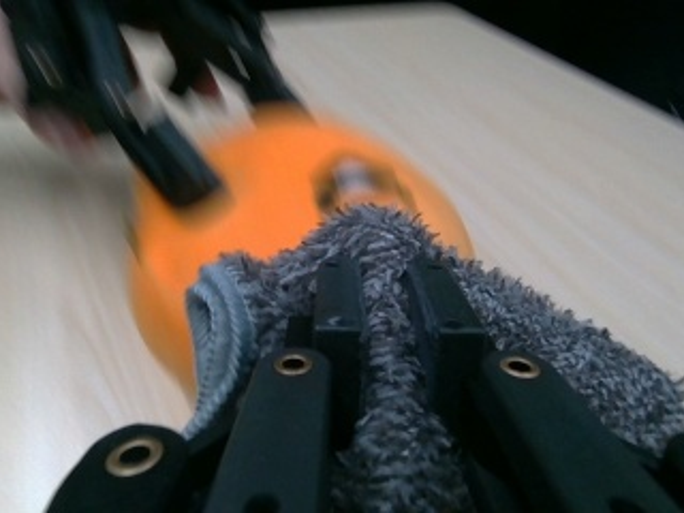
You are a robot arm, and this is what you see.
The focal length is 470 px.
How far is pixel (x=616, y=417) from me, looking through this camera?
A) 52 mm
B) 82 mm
B
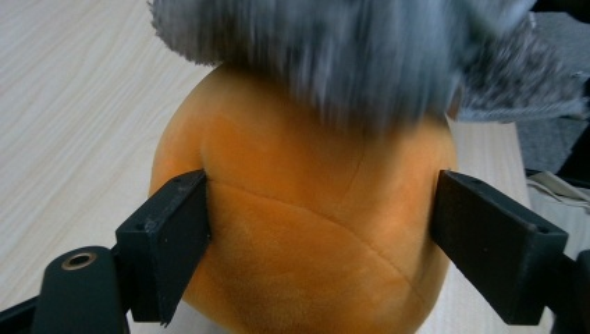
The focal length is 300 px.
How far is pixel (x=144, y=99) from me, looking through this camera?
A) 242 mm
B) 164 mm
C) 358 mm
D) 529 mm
A
